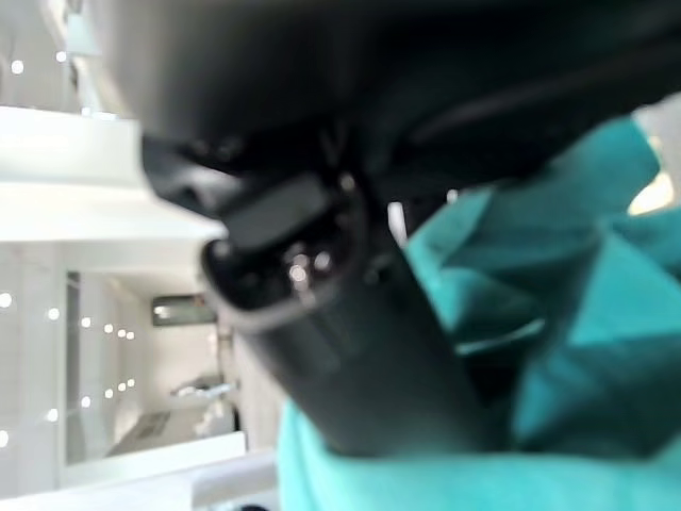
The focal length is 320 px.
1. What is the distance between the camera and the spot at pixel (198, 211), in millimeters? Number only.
67
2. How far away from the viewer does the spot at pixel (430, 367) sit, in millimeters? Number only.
68
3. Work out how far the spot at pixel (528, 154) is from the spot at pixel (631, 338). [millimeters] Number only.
55
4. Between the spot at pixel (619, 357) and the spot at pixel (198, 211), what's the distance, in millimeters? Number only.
104
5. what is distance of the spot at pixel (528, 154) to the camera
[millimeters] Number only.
64
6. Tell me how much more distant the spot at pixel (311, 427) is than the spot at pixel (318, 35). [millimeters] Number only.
34
